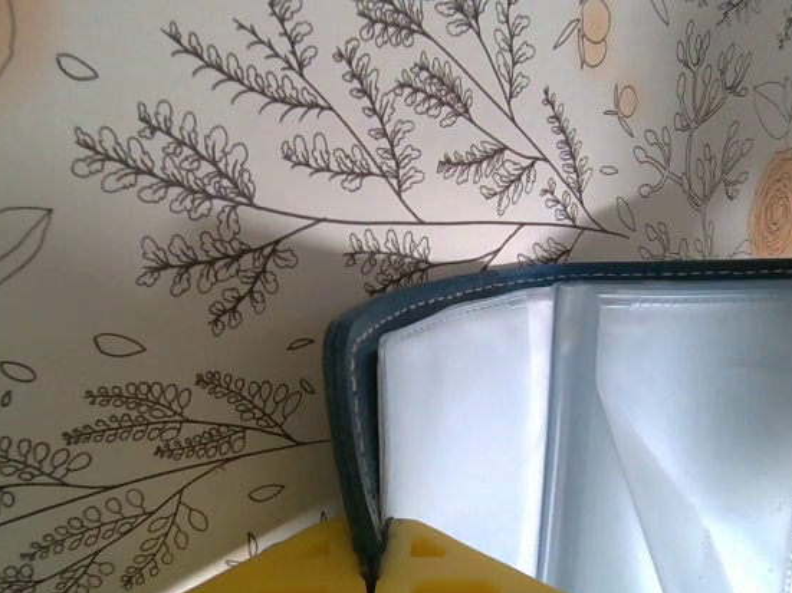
Figure out the three-component gripper-frame offset to the card holder at (351, 417). No need to be exact.
Answer: left by 0 inches / up by 1 inch / back by 0 inches
